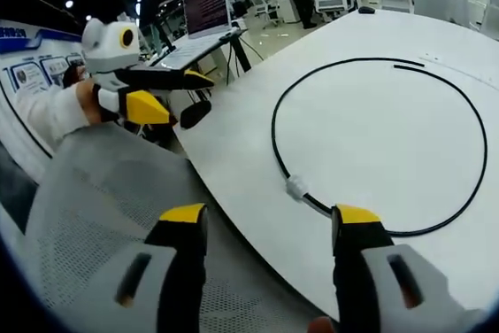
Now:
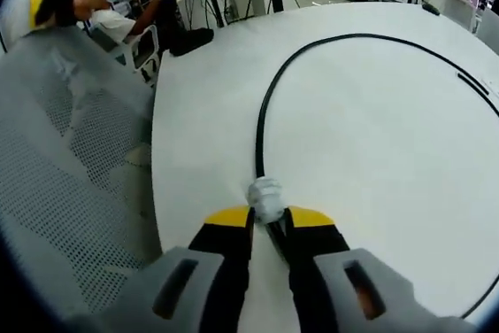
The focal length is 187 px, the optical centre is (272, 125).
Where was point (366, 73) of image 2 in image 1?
[325, 100]
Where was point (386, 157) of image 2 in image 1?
[349, 144]
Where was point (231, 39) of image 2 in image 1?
[222, 104]
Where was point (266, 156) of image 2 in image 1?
[286, 168]
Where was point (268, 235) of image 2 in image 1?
[304, 203]
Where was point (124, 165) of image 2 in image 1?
hidden
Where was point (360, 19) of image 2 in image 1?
[311, 55]
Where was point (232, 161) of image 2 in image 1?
[268, 178]
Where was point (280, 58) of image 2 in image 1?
[267, 110]
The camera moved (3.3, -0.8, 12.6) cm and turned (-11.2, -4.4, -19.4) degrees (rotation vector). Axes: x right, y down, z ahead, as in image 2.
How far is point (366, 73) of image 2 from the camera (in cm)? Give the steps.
In image 1: (325, 100)
Lens distortion: too large to triangulate
Depth: about 21.4 cm
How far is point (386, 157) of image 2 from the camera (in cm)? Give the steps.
In image 1: (349, 144)
Lens distortion: too large to triangulate
Depth: about 13.8 cm
